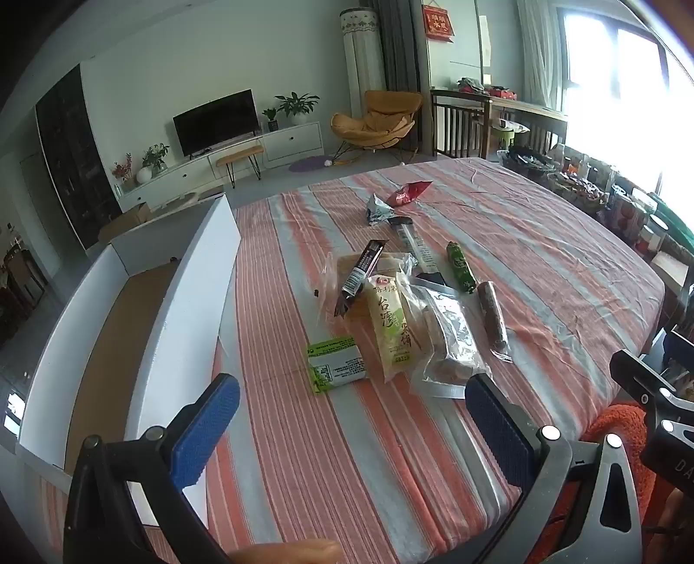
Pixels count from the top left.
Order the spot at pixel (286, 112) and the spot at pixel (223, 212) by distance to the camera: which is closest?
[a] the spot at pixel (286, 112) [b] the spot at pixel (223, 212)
[b]
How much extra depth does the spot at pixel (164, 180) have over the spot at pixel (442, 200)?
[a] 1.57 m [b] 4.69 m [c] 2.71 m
[a]
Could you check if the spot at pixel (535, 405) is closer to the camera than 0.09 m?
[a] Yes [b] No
[b]
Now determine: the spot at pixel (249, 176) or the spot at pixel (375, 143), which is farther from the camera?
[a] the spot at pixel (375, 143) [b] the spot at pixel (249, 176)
[b]
